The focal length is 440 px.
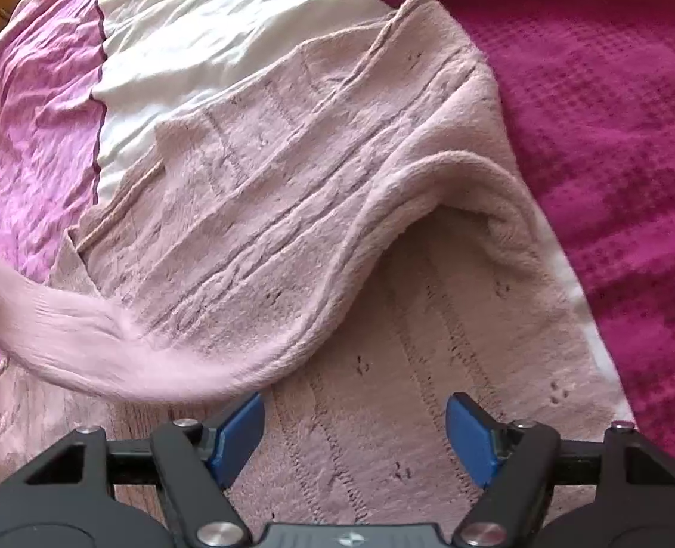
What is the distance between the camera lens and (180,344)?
0.255 m

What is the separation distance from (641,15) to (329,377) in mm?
257

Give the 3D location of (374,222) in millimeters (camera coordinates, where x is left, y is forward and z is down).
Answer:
(-14, 171, -20)

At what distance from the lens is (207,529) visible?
56 millimetres

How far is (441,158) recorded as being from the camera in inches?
6.44

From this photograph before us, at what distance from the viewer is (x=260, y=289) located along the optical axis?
9.31 inches

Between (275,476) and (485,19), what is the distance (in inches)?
10.84

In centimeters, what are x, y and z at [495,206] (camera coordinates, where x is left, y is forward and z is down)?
(-6.3, 16.9, -2.8)

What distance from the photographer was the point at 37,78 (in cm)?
58.1

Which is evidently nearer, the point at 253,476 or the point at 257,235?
the point at 253,476

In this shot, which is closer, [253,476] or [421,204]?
[421,204]

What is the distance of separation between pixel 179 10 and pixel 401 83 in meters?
0.356

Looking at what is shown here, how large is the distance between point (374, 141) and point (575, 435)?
0.165m

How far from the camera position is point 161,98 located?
0.367 m

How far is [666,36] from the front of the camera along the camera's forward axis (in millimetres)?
163

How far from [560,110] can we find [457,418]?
157 mm

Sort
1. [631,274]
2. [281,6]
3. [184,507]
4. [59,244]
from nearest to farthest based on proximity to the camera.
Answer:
[184,507] → [631,274] → [281,6] → [59,244]

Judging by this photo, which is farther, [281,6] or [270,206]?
[281,6]

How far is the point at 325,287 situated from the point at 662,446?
0.156 metres

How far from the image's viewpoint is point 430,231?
0.194 meters

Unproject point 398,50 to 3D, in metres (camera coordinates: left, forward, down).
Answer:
(-0.033, 0.226, -0.125)

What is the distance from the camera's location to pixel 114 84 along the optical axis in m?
0.417

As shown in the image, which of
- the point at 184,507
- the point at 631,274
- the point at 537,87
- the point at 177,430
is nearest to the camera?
the point at 184,507
